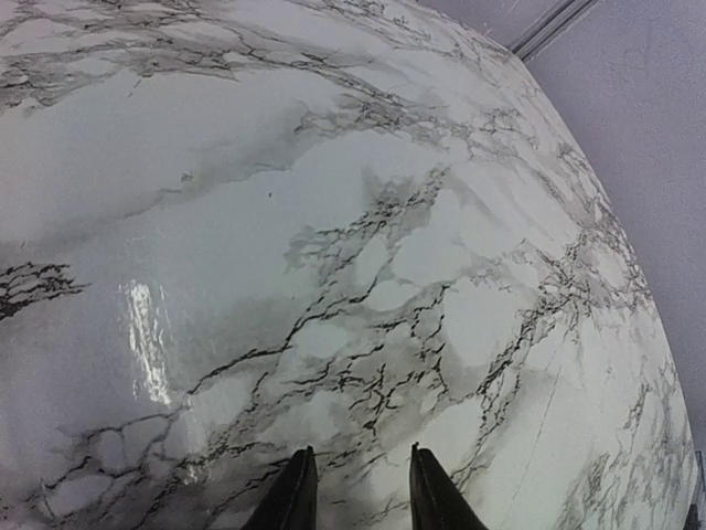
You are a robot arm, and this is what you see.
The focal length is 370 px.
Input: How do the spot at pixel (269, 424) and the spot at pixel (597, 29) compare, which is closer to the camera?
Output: spot at pixel (269, 424)
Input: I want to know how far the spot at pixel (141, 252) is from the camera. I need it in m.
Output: 0.106
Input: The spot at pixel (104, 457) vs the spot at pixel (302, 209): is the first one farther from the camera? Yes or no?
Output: No.
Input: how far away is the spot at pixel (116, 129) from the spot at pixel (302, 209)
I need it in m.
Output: 0.083
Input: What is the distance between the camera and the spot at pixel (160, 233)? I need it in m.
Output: 0.112
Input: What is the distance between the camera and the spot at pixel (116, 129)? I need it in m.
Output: 0.116
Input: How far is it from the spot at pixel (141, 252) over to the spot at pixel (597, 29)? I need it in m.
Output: 0.665
